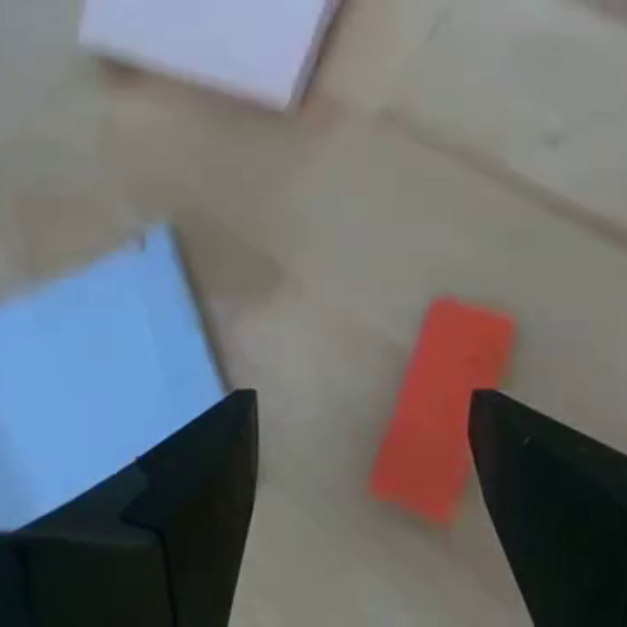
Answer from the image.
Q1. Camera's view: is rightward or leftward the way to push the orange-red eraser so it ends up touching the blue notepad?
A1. leftward

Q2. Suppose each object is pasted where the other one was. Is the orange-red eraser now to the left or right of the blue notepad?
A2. left

